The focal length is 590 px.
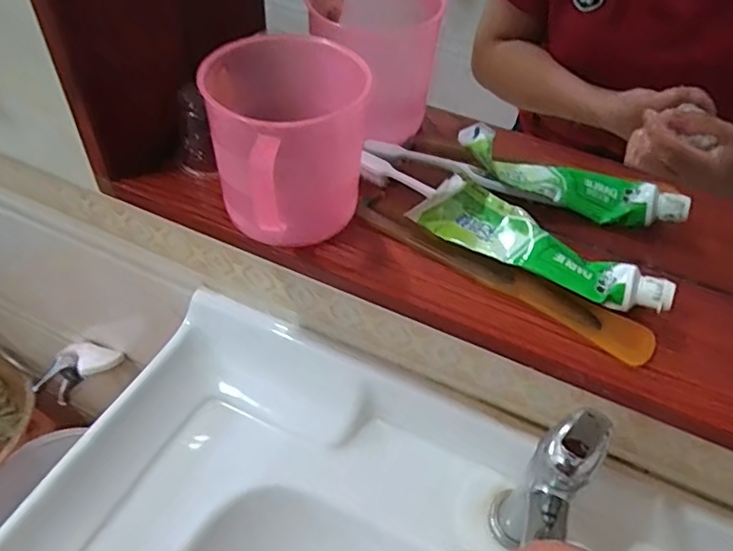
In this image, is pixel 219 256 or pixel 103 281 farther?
pixel 103 281

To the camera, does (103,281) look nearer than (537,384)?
No

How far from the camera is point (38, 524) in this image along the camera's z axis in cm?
51.0

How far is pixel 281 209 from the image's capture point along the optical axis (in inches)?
13.18

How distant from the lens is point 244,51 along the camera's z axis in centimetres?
35.2

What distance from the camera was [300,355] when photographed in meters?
0.627

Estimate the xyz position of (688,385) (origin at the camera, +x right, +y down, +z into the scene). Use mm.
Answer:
(174, 59, 321)

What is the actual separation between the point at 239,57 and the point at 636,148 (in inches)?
15.22

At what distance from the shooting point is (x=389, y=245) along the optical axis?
1.212 feet

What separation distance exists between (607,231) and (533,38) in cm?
44.9

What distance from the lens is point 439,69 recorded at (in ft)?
5.295

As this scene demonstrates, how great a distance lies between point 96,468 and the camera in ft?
1.802

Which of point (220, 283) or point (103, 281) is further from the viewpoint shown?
point (103, 281)

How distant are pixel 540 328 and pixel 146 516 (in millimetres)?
418

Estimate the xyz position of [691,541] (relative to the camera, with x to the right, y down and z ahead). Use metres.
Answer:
(0.297, 0.243, 0.543)

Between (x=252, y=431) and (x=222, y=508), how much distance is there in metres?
0.075

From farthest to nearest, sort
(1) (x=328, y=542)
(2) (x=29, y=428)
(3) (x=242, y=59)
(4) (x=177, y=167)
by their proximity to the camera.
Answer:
(2) (x=29, y=428) → (1) (x=328, y=542) → (4) (x=177, y=167) → (3) (x=242, y=59)

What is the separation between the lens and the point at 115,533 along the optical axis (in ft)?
1.766

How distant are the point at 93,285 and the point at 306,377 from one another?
71.3 centimetres

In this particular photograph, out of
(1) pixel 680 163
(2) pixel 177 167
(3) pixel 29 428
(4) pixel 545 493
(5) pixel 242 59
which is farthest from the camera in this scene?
(3) pixel 29 428

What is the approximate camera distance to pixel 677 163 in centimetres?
51.5

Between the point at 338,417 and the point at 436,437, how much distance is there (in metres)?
0.102

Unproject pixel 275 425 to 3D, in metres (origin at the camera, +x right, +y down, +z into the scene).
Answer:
(-0.093, 0.152, 0.606)
